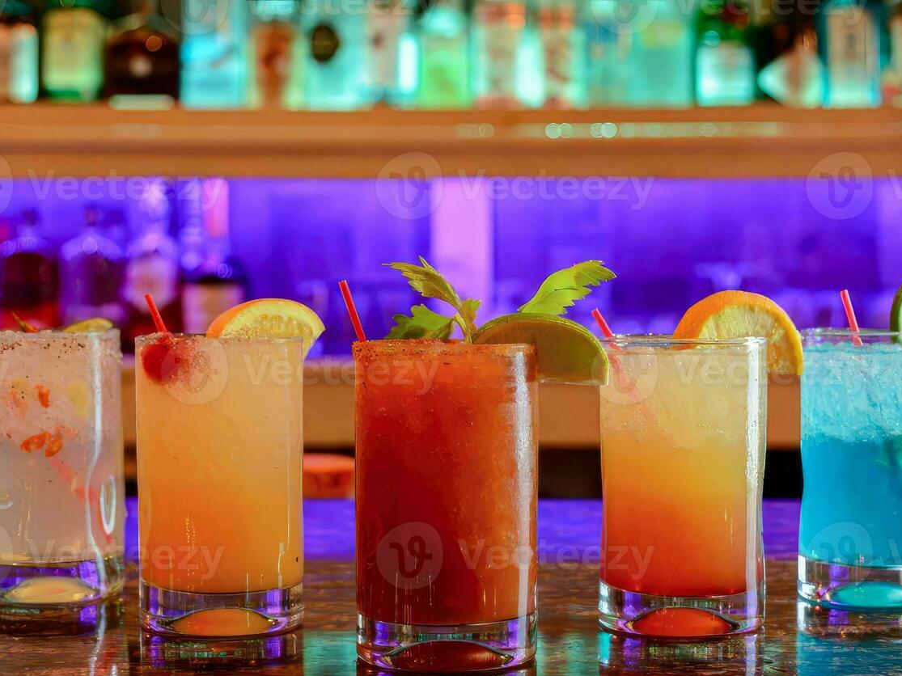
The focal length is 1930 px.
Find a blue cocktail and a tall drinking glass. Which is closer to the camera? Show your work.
Blue cocktail: pixel (875, 467), depth ≈ 96.9 cm
Tall drinking glass: pixel (446, 504), depth ≈ 85.0 cm
Comparison: 85.0 < 96.9
Closer to the camera: tall drinking glass
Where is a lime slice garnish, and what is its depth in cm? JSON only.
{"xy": [552, 346], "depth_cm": 87.0}
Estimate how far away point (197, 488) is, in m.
0.915
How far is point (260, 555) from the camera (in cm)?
90.8
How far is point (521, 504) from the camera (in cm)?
86.2
